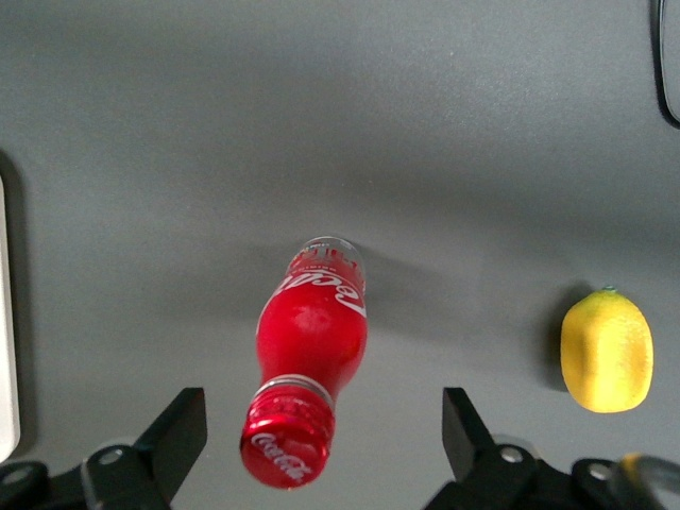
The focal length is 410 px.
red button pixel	red button not found
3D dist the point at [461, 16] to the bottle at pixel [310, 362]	23.3 cm
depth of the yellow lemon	25.5 cm
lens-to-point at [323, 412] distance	12.3 cm
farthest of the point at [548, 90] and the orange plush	not visible
